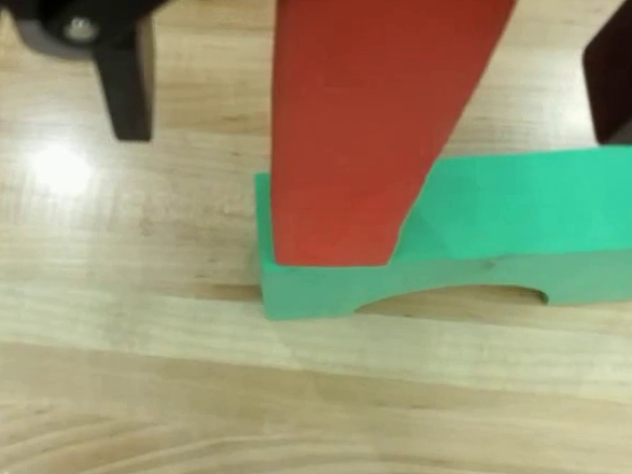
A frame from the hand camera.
- Tell me how far it is between the point at [312, 334] and the bench at [207, 458]. I need it in cm. Return JSON.
- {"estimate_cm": 5.7}
- Estimate the distance that separates the point at [404, 429] and the point at [490, 448]. I need it in cm. Return JSON.
- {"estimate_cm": 2.9}
- Tell me the distance from the camera to the bench at [207, 458]. I need it in cm. Return JSON.
- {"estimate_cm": 27.3}
- Please tell me the depth of the point at [237, 253] as seen from the camera. I need it in cm. Return JSON.
- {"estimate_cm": 29.7}
- distance from camera to the point at [312, 334]? I need it in cm. Return JSON.
- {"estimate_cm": 28.9}
